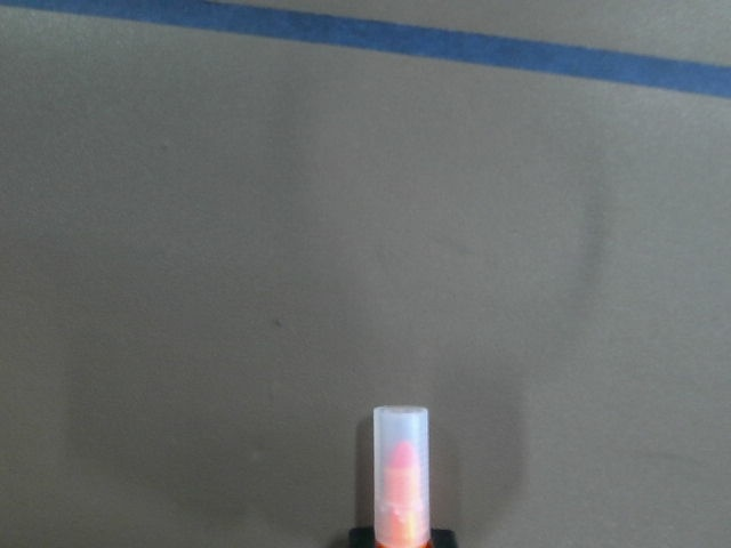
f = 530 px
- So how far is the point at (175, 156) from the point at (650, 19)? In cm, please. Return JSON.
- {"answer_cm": 15.9}
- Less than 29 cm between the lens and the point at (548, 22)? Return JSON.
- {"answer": true}
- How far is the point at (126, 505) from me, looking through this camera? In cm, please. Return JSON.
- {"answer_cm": 16.5}
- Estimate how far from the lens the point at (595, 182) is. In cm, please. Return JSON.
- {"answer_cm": 16.4}
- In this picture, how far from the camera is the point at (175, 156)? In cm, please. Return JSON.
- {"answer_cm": 17.6}
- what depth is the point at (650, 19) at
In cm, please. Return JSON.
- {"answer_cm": 16.8}
